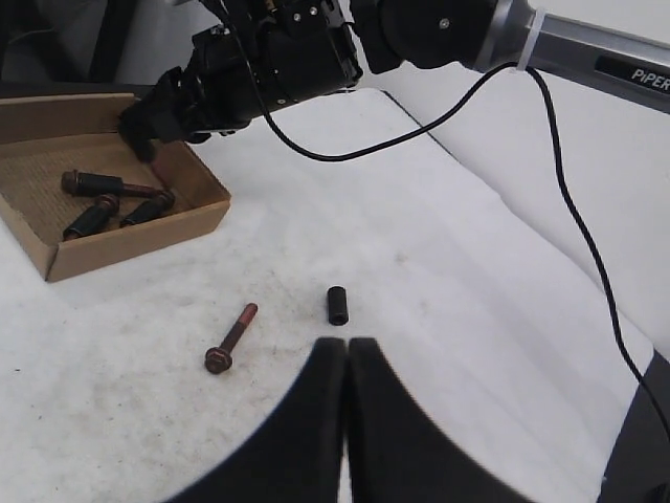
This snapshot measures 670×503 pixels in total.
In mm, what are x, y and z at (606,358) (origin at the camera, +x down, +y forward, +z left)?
(162, 651, -338)

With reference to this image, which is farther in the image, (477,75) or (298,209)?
(477,75)

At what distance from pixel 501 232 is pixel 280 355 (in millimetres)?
470

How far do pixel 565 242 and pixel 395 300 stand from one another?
0.391 metres

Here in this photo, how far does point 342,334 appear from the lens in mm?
464

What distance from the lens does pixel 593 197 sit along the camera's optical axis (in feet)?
2.455

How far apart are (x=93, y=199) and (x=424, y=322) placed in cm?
33.2

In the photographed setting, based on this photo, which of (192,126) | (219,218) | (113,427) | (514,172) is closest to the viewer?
(113,427)

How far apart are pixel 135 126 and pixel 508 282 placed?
0.486 meters

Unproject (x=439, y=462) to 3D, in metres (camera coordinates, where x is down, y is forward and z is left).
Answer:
(0.031, 0.070, -0.014)

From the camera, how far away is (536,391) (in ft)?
1.769

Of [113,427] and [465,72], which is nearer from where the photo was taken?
[113,427]

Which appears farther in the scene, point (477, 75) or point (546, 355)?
point (477, 75)

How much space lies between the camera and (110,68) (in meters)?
1.544

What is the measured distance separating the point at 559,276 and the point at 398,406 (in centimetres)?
74.0

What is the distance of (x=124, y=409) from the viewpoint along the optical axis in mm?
328

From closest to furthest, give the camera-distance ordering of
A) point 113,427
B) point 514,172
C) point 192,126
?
point 113,427 → point 192,126 → point 514,172

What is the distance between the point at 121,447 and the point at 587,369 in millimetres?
521

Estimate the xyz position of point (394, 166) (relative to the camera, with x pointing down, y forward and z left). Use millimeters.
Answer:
(-93, 759, -86)

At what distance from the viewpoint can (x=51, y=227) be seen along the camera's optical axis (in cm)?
39.6

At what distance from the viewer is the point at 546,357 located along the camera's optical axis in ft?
1.940

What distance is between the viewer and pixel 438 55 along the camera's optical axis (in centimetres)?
34.1

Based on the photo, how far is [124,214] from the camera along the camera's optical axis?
440mm
